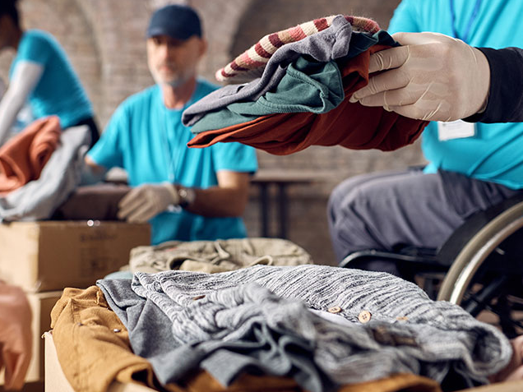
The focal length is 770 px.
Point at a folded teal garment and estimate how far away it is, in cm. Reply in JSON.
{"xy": [294, 89], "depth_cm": 90.2}
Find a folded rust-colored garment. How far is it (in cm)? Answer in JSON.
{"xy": [324, 126], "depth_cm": 100.6}
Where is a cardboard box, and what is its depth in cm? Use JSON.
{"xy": [63, 251], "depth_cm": 167.9}
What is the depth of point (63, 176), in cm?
178.9
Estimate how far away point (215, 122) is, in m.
1.01
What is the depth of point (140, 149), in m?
2.19
